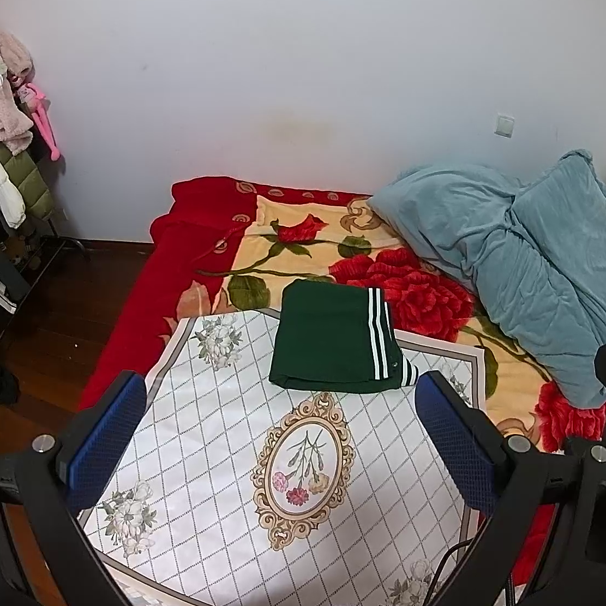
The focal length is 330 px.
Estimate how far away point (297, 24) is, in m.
0.836
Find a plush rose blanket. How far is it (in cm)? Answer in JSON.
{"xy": [407, 287], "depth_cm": 92.0}
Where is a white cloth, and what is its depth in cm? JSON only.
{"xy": [222, 451], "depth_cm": 63.0}
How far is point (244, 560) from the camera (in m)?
0.461
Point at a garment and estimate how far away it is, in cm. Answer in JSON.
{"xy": [331, 342], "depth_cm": 74.5}
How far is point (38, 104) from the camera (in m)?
1.035
